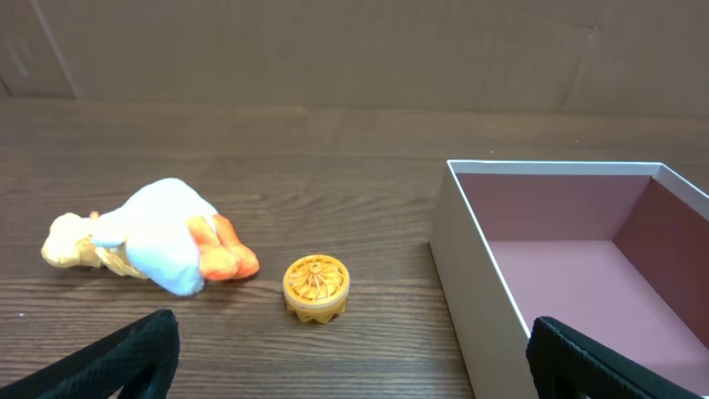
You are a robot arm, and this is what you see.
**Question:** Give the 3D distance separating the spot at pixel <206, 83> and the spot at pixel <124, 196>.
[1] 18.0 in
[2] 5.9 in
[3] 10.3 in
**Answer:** 3

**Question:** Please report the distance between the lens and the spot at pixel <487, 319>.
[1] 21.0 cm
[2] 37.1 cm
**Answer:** 1

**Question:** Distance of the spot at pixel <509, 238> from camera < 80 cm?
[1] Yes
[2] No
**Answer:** 1

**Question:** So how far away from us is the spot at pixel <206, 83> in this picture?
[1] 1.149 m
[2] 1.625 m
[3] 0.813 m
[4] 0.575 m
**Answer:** 4

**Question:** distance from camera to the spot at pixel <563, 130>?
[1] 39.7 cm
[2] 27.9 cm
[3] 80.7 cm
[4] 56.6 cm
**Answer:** 4

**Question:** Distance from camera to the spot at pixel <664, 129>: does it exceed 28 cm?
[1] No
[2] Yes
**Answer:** 2

